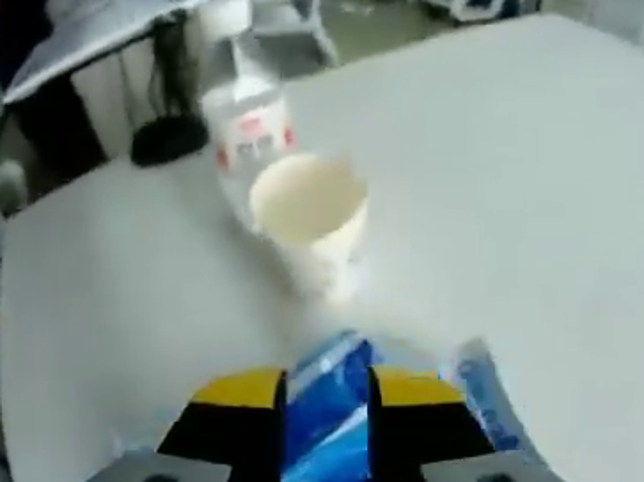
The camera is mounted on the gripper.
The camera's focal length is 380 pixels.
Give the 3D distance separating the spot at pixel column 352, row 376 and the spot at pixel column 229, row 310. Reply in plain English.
Straight-line distance, the spot at pixel column 352, row 376 to the spot at pixel column 229, row 310: 10cm.
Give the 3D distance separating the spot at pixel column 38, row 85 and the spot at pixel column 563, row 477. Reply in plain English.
Straight-line distance, the spot at pixel column 38, row 85 to the spot at pixel column 563, row 477: 54cm.
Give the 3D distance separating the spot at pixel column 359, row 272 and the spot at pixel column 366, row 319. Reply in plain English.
Straight-line distance, the spot at pixel column 359, row 272 to the spot at pixel column 366, row 319: 4cm.
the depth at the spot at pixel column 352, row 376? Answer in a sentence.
The spot at pixel column 352, row 376 lies at roughly 18cm from the camera.
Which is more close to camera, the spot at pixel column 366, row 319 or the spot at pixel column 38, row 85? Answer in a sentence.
Of the spot at pixel column 366, row 319 and the spot at pixel column 38, row 85, the camera is closer to the spot at pixel column 366, row 319.
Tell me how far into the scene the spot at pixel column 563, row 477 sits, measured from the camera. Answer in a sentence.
The depth of the spot at pixel column 563, row 477 is 14cm.
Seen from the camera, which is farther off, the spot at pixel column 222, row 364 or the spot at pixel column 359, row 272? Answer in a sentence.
From the camera's viewpoint, the farther of the spot at pixel column 222, row 364 and the spot at pixel column 359, row 272 is the spot at pixel column 359, row 272.
